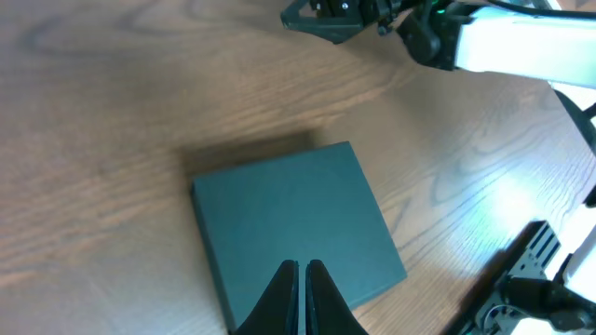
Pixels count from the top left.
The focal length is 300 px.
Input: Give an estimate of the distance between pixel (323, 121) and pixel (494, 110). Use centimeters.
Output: It's about 43.8cm.
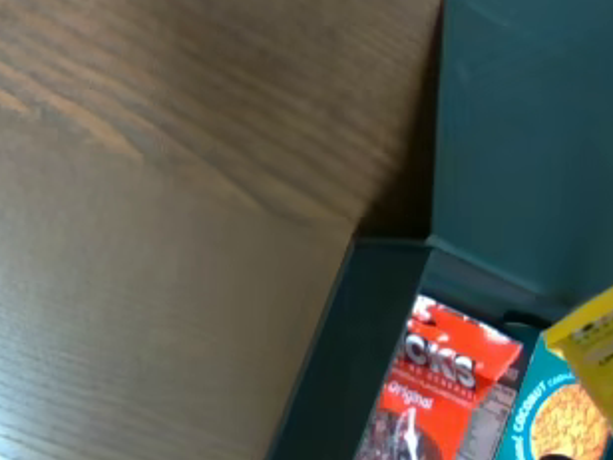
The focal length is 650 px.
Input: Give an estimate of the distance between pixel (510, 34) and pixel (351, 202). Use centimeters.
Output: It's about 15.4cm.
